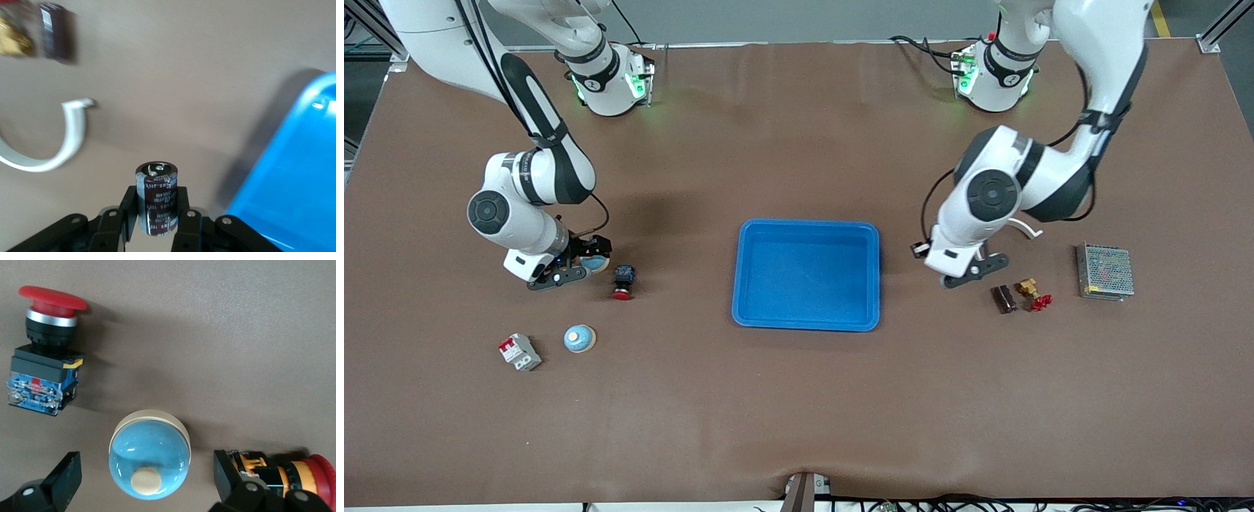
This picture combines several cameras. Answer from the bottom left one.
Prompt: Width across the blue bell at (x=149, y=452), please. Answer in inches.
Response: Approximately 2.3 inches

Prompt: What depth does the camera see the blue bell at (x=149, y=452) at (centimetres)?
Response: Approximately 14.9 centimetres

